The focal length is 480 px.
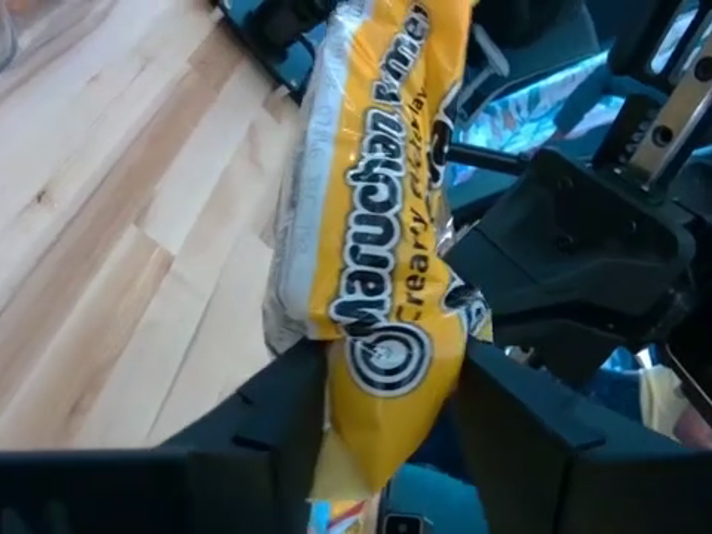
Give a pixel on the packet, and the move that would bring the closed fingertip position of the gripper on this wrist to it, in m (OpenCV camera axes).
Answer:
[374, 236], offset (-0.003, -0.026, -0.011)

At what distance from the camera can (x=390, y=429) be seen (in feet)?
0.30

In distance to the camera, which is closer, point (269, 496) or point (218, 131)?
point (269, 496)

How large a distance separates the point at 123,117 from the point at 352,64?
1.162ft

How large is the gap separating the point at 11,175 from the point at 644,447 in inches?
14.61

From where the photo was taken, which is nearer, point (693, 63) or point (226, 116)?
point (693, 63)

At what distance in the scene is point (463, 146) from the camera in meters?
0.66

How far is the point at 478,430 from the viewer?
8.8cm

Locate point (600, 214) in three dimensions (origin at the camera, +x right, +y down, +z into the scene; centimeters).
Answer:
(8.4, -1.8, 16.7)

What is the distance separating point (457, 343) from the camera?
0.09 m

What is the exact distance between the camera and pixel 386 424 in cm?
9.0

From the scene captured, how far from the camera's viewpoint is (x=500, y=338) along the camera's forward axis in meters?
0.16

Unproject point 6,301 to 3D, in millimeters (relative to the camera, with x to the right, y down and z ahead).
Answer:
(-213, 21, 284)

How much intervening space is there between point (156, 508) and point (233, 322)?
1.324 ft

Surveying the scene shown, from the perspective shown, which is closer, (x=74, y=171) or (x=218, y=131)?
(x=74, y=171)

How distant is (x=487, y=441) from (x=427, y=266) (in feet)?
0.11

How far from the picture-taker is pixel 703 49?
5.76 inches

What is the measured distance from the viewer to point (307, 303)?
0.306ft
